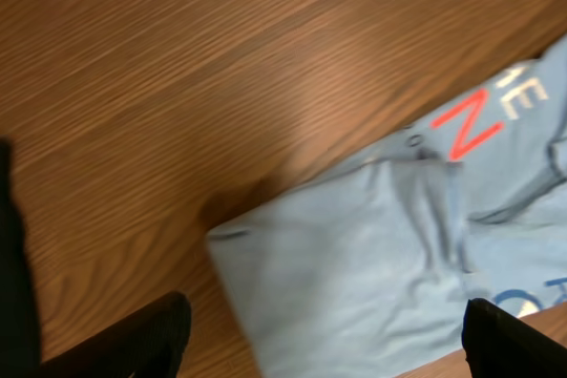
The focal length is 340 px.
Operator: Could you work out how far sideways the hand needs to shift to line up with the black garment at pixel (x=16, y=331) in cm?
Robot: left 25.1cm
Operator: I need the approach-axis distance from the fingertips to the black garment at pixel (x=16, y=331). Answer in cm.
Robot: 12.4cm
Operator: The distance from the gripper fingertips to the grey garment at pixel (x=356, y=261) is what in cm?
Robot: 21.7cm
